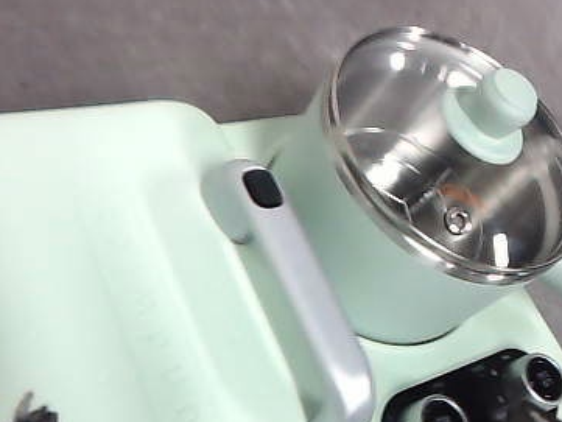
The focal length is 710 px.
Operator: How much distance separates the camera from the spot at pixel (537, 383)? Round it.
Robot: It's 40 cm away.
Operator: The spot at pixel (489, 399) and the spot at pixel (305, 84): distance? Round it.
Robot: roughly 29 cm
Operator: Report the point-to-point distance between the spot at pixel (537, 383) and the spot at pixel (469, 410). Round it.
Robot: The distance is about 5 cm.
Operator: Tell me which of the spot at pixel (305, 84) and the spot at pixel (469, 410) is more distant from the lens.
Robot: The more distant is the spot at pixel (305, 84).
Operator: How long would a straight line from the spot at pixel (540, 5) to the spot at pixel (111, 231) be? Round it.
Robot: approx 65 cm
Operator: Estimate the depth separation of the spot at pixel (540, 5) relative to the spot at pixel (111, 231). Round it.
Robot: Roughly 48 cm farther from the camera.
